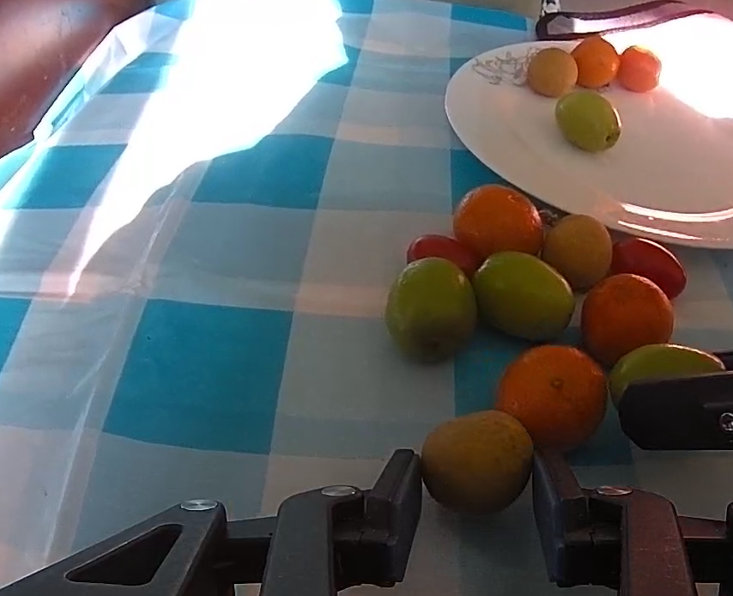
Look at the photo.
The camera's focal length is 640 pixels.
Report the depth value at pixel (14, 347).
0.216 metres.

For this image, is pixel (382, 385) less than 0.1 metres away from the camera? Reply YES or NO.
NO.

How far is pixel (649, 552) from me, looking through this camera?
0.076 metres.

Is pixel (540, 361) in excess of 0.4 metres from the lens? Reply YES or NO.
NO.

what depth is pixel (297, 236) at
0.253 metres.

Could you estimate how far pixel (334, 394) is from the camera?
0.203 metres.

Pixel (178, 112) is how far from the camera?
0.331 metres.

